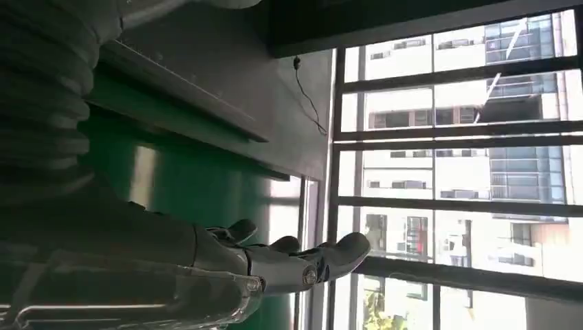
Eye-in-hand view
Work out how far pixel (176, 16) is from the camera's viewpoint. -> Around 32.1cm.
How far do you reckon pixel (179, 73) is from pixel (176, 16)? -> Around 5.9cm.
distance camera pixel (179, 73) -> Around 33.0cm.
